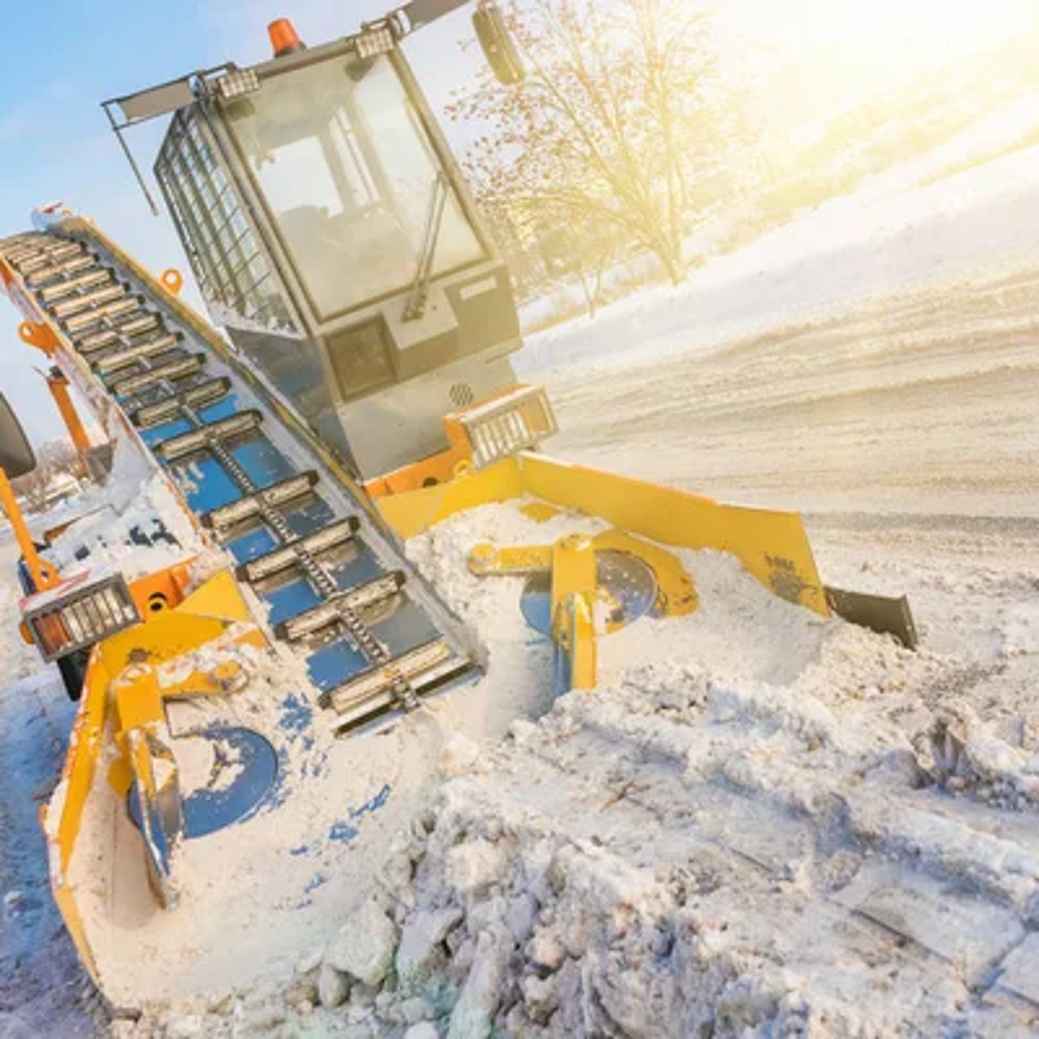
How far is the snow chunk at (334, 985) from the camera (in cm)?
341.6
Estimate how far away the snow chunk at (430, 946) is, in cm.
329.5
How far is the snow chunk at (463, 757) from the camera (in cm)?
422.1
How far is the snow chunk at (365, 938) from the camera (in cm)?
343.0
